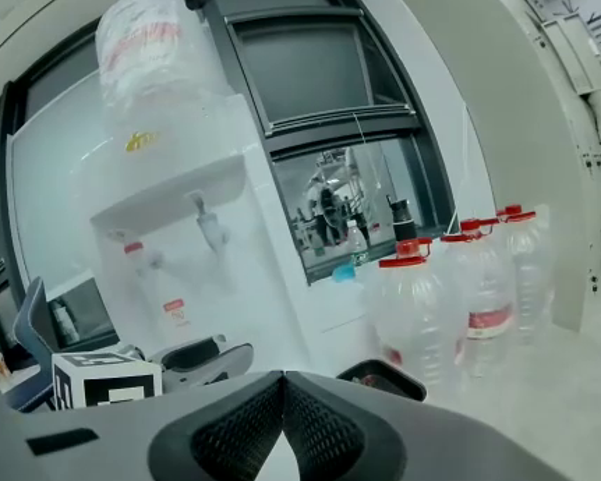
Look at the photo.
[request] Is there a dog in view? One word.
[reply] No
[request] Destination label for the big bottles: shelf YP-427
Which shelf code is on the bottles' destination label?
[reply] YP-427
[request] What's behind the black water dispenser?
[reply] The dispenser is white; a window is behind it.
[request] please estimate depth for the point at (x=396, y=386)
I need it in centimetres.
[reply] Maybe 47.8 centimeters.
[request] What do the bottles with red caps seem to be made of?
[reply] Clear plastic
[request] Please determine whether the point at (x=140, y=147) is closer to the camera than the point at (x=375, y=131). Yes or no?
[reply] yes
[request] How much larger is the depth of the point at (x=384, y=187) than that of the dispenser @ (x=173, y=258)? I need it in centimetres.
[reply] 114.9 centimeters farther.
[request] Find the distance between the dispenser @ (x=173, y=258) and the point at (x=396, y=386). I need it in centimetres.
[reply] I get 63.4 centimeters.
